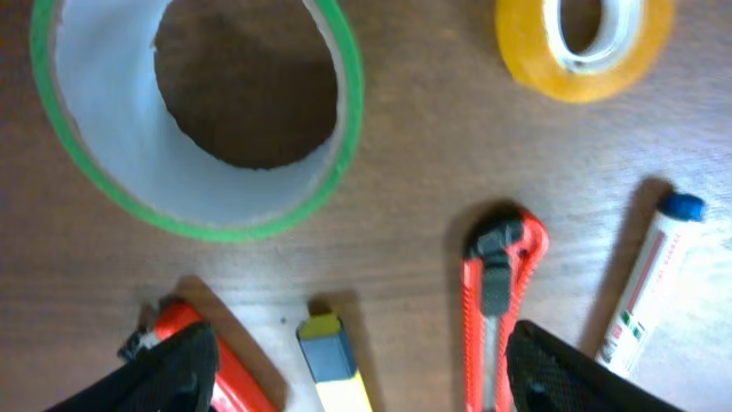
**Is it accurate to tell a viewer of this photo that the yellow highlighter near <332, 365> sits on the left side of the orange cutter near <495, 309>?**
yes

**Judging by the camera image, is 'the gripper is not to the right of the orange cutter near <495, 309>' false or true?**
true

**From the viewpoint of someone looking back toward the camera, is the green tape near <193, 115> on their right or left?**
right

